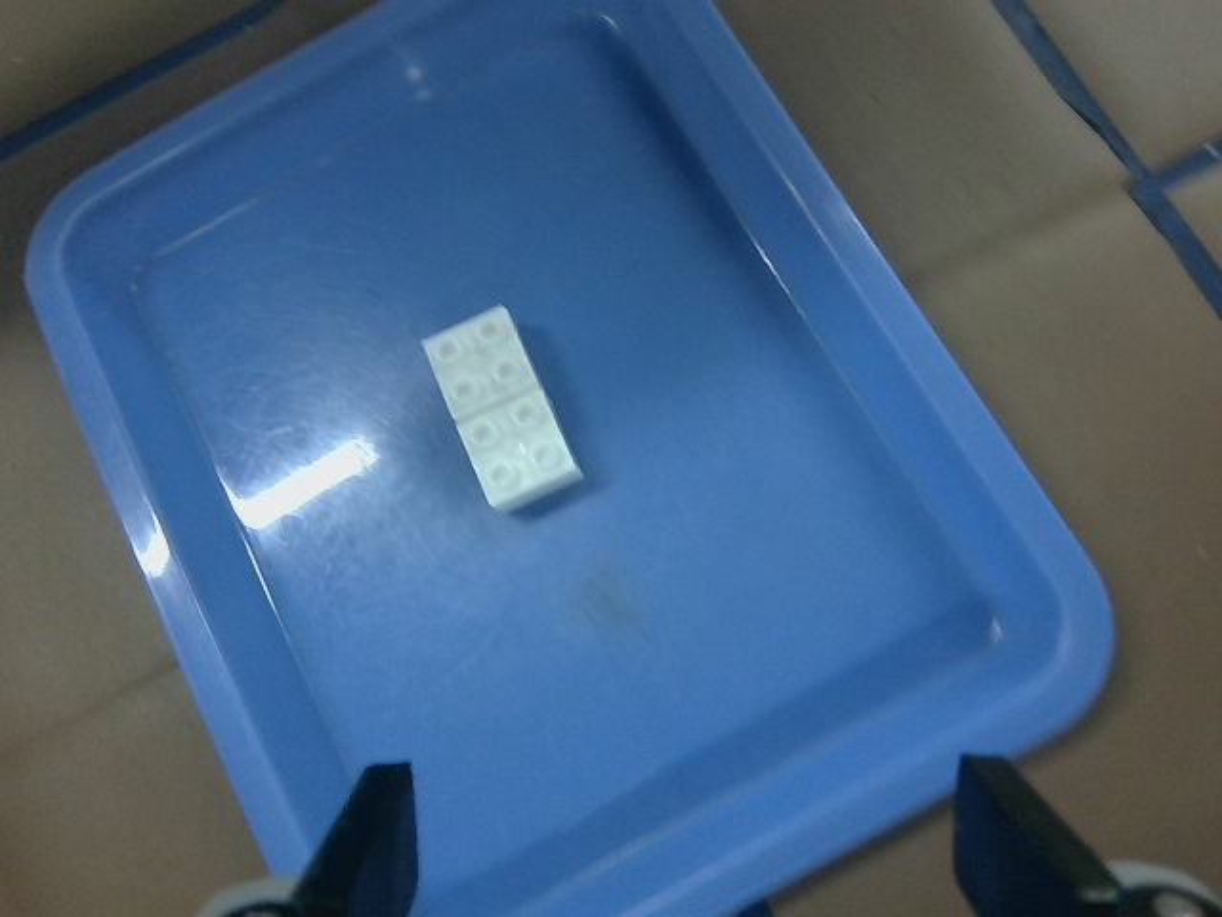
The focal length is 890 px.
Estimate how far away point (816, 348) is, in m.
0.31
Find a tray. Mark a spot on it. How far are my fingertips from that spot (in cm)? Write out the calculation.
Where the fingertips would meet: pixel (680, 778), depth: about 16.0 cm
Tray: pixel (669, 682), depth: about 29.8 cm
Forward = object depth - fingertip depth = 29.8 - 16.0 = 13.8 cm
Right of the fingertips: about 0.6 cm
Down from the fingertips: about 1.8 cm
Straight-line distance = sqrt(forward^2 + right^2 + down^2) = sqrt(13.8^2 + 0.6^2 + 1.8^2) = 13.9 cm
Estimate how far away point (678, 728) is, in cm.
29.5
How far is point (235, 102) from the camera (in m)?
0.33
